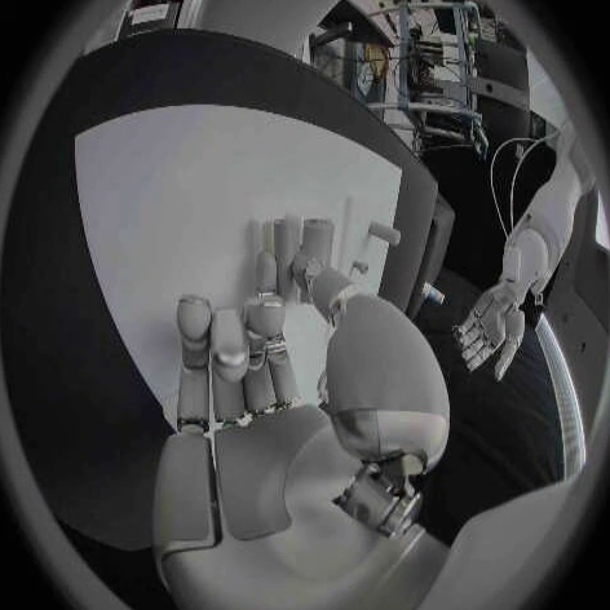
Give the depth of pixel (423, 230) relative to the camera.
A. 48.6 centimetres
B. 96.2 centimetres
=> A
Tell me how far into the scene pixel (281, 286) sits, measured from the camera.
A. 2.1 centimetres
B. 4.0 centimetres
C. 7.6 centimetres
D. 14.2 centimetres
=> D
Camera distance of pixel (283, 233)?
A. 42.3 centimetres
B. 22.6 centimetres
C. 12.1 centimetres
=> C
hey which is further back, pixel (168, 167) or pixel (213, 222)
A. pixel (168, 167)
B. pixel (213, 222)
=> B
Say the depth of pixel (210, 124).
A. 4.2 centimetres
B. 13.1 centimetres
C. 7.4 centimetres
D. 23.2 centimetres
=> C
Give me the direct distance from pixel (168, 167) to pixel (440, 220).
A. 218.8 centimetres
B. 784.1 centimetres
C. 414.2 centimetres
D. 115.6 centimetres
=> D
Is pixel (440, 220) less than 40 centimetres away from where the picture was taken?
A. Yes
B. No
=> B
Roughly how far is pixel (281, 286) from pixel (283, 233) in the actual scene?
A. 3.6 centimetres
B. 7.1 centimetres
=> A
